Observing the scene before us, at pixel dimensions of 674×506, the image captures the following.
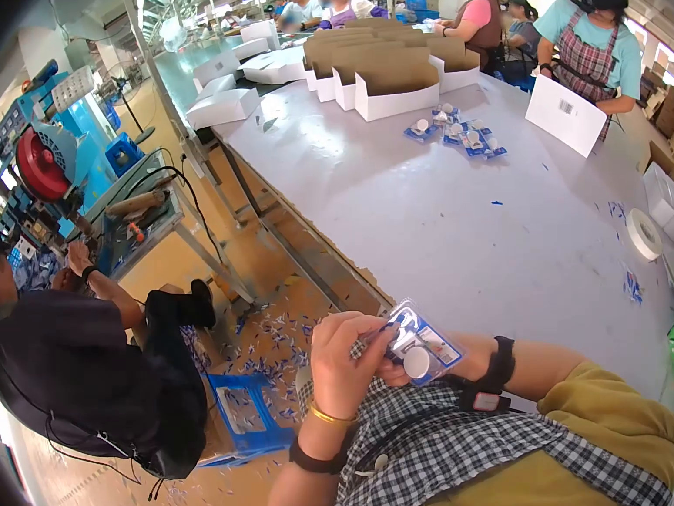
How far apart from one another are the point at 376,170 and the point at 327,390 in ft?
1.830

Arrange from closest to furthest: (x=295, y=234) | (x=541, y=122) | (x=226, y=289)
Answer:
(x=541, y=122) < (x=226, y=289) < (x=295, y=234)

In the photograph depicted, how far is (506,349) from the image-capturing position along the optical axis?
0.904 ft

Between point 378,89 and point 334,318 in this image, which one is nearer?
point 334,318

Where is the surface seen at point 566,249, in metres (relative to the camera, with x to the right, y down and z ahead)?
(0.522, -0.009, 0.442)

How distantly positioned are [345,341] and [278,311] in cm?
108.8

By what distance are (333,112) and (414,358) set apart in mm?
837

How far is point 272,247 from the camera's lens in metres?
1.448

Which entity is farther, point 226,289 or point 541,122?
point 226,289

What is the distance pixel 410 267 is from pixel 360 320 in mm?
261

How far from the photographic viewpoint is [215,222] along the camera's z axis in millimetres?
1720

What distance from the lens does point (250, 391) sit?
0.913 metres

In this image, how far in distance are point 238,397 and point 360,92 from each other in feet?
4.423

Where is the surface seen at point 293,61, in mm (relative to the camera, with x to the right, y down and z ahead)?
(-232, -935, 1049)

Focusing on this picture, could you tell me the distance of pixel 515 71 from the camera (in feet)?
4.955

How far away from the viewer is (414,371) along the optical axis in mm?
261

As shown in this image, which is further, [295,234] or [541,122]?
[295,234]

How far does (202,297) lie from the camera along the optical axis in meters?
1.252

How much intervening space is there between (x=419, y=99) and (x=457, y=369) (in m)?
0.791

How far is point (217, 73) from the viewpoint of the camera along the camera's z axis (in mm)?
1113

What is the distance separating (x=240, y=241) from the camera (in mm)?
1537

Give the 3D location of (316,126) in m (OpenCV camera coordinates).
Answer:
(-0.072, -0.407, 0.794)

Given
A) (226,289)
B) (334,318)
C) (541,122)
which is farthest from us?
(226,289)
